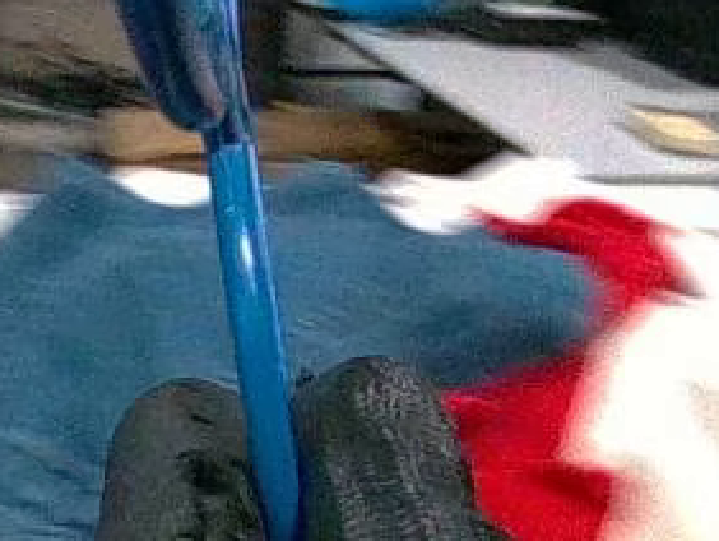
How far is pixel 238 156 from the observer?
0.094 meters

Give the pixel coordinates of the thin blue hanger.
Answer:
(223, 128)

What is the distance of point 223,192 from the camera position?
9.3 cm

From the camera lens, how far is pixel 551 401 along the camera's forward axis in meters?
0.362

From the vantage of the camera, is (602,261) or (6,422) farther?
(602,261)

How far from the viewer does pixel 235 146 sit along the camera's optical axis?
95mm

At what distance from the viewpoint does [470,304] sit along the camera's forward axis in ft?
1.269

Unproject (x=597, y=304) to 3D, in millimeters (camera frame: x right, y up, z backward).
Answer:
(88, -14, -410)

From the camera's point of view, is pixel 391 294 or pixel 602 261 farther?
pixel 602 261

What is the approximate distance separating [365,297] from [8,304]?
0.129 metres

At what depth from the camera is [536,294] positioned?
0.399 m

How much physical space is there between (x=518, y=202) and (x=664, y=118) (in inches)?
13.74

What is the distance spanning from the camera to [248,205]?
93 mm

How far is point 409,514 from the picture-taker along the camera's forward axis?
6.8 cm

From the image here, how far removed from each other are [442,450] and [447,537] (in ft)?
0.036

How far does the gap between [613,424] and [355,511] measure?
0.313 metres

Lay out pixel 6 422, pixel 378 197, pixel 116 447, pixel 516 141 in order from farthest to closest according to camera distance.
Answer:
pixel 516 141 > pixel 378 197 > pixel 6 422 > pixel 116 447

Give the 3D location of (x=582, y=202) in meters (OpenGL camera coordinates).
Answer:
(0.134, 0.040, -0.672)
